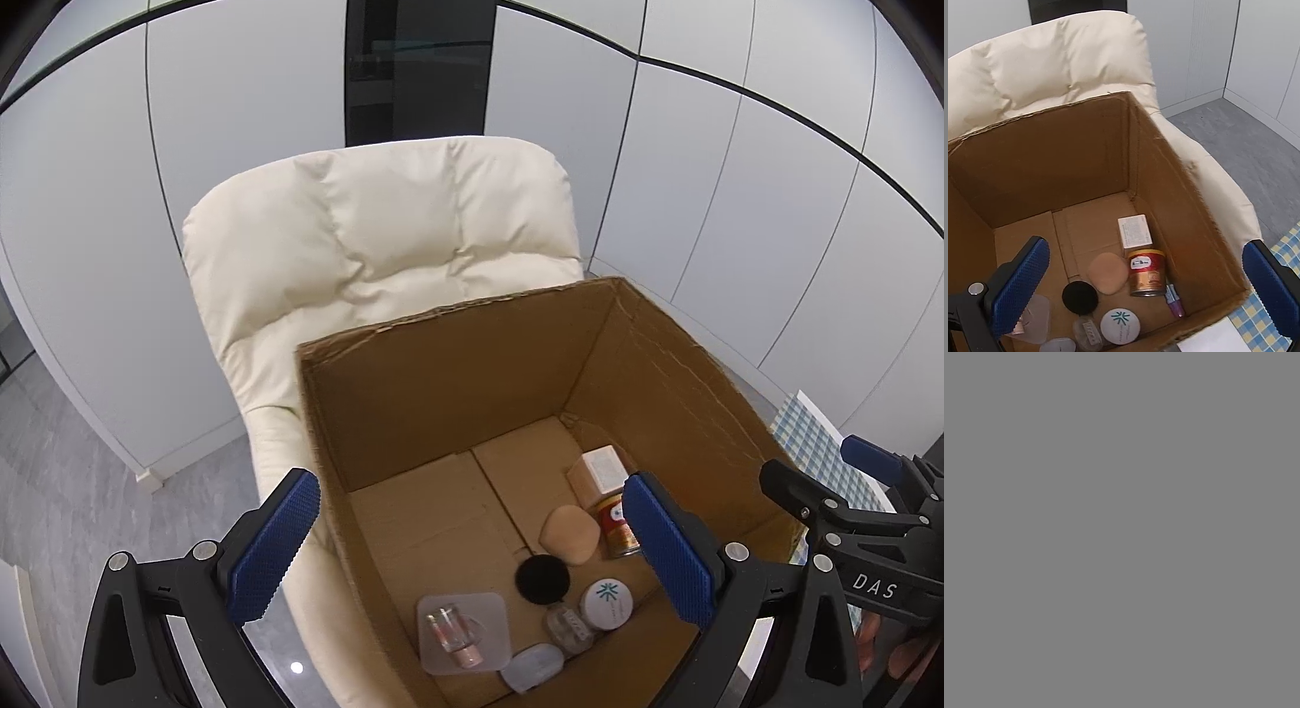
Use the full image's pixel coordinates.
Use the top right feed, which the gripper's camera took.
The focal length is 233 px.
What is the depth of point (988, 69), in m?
0.359
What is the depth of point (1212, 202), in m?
0.333
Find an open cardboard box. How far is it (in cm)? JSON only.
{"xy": [966, 177], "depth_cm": 27.0}
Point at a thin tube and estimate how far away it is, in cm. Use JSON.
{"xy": [1174, 300], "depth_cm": 31.0}
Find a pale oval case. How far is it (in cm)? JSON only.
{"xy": [1057, 348], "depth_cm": 23.7}
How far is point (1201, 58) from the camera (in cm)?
115.8
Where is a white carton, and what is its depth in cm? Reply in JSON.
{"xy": [1135, 232], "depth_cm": 34.1}
